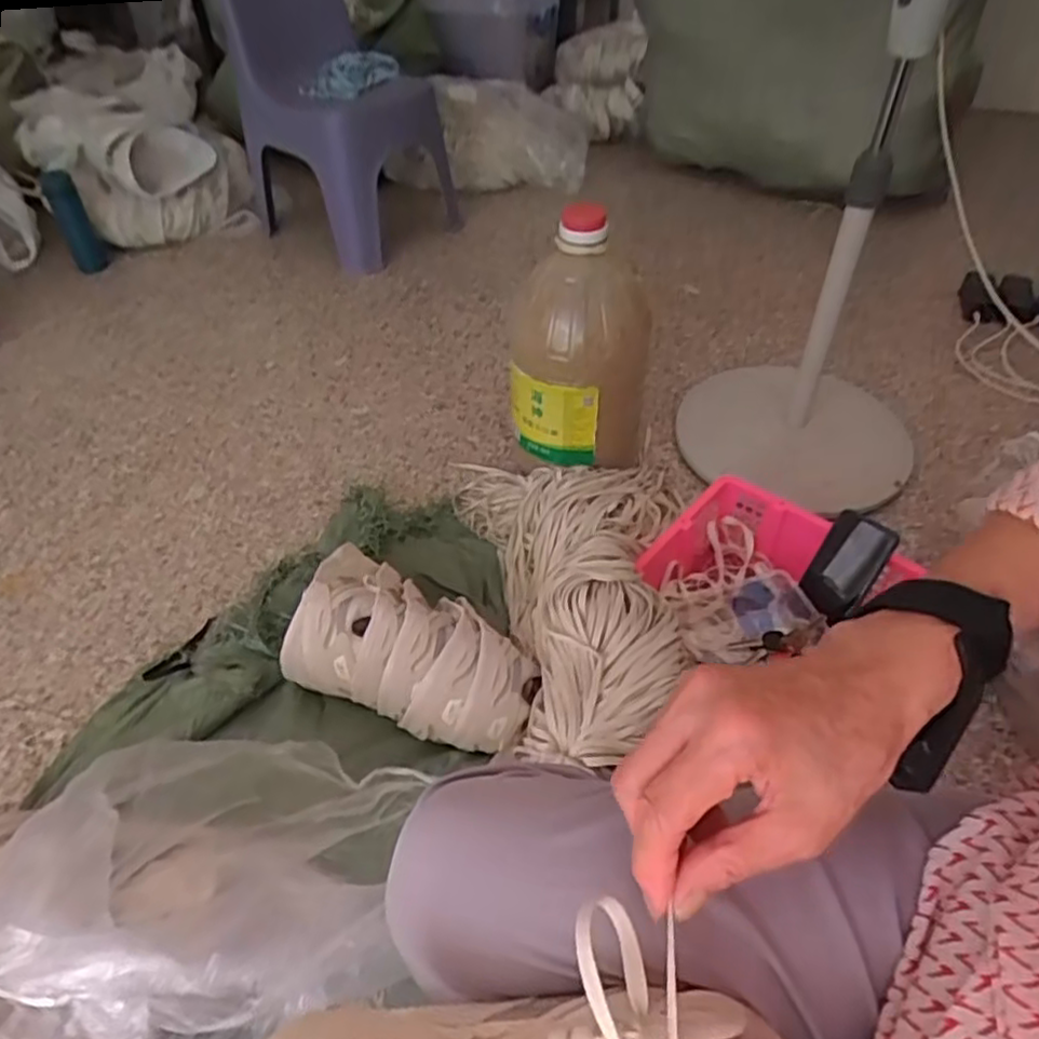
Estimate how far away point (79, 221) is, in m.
1.417
